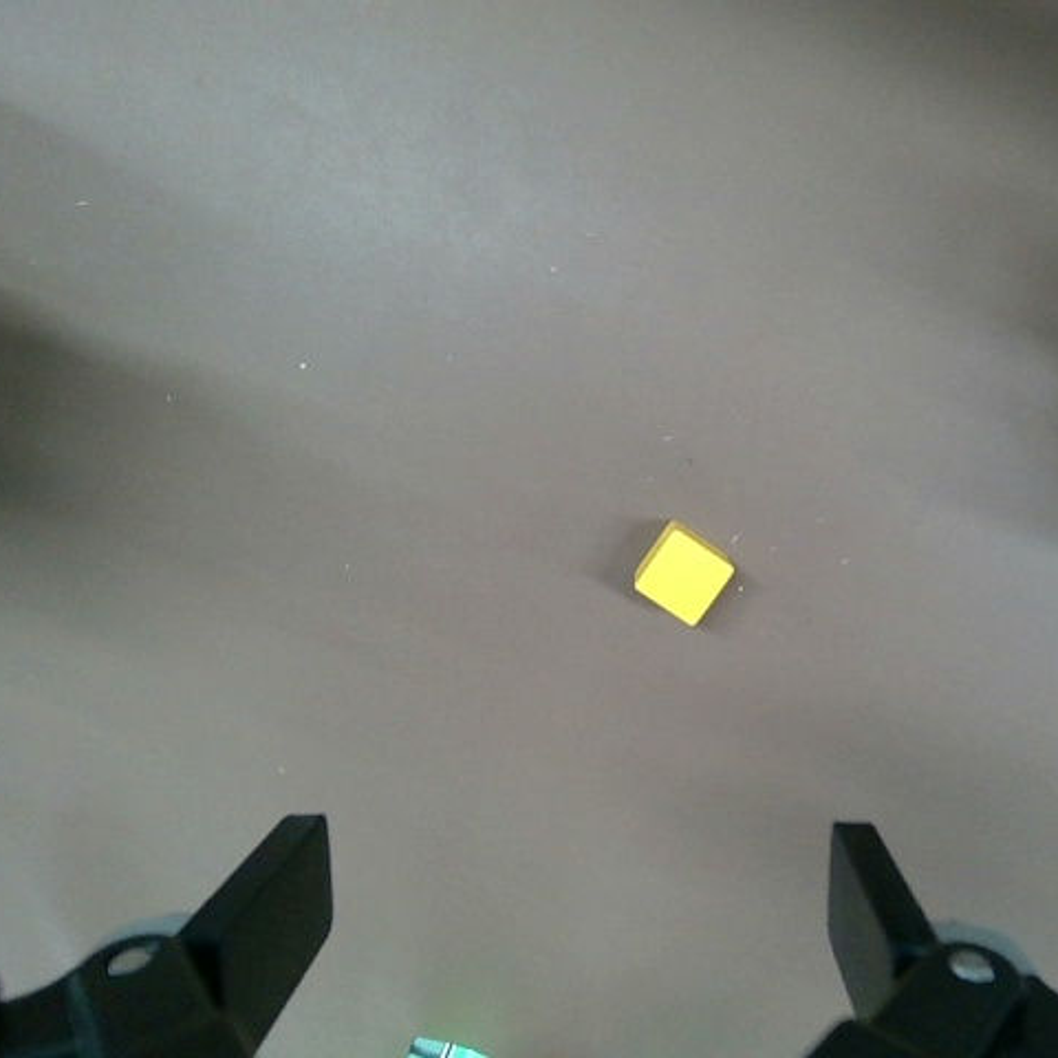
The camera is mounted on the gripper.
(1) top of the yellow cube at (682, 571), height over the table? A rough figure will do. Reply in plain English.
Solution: Measured up from the table, the highest point of the yellow cube at (682, 571) is at 49 millimetres.
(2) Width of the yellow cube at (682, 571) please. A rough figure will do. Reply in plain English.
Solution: Edge to edge, the yellow cube at (682, 571) spans 54 millimetres.
